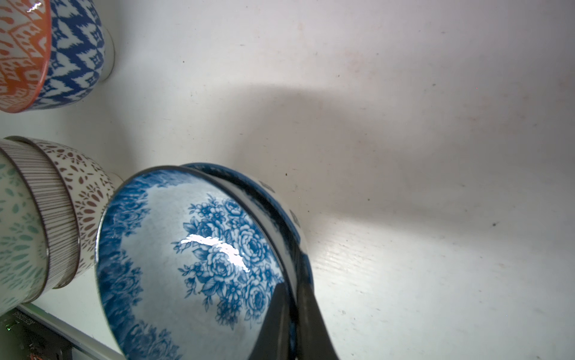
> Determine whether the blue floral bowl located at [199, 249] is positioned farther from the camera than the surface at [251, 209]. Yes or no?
yes
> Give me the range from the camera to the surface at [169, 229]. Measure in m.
0.127 m
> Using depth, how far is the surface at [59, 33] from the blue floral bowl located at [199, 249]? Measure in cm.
15.3 cm
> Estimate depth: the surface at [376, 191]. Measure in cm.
13.3 cm
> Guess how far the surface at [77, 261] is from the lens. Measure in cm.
14.4 cm
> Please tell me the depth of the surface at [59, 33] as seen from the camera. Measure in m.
0.125 m
